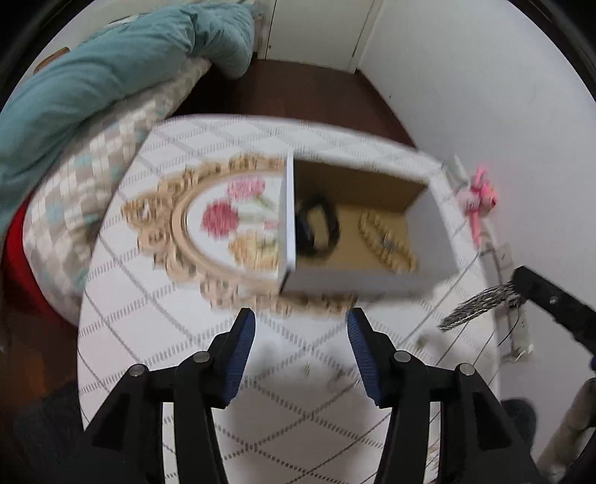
Compare the depth of the white open box located at x=358, y=283 and the ornate gold-framed floral tray located at x=209, y=223. Which is farther?
A. the ornate gold-framed floral tray
B. the white open box
A

Compare the depth of the spot at x=200, y=77 and the pink plush toy located at x=479, y=197. Which is farther?
A. the pink plush toy located at x=479, y=197
B. the spot at x=200, y=77
A

Compare the depth of the spot at x=177, y=125 and the spot at x=397, y=368. Which is farther?
A. the spot at x=177, y=125
B. the spot at x=397, y=368
A

Does the gap between the lens and the spot at x=293, y=155 exceed 10cm?
A. No
B. Yes
B

